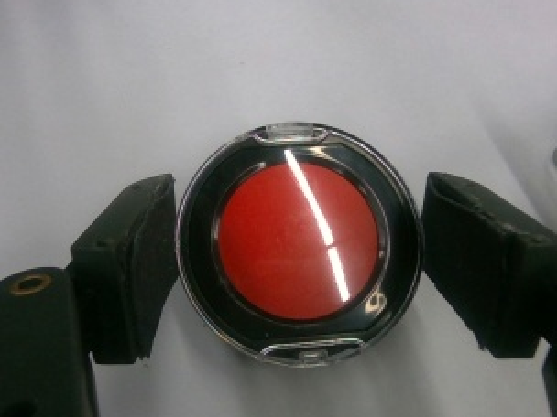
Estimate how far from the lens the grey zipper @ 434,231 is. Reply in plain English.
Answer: I don't see a grey zipper.
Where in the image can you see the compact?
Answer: 299,240
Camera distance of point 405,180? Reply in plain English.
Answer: Point 405,180 sits about 12.9 cm away.
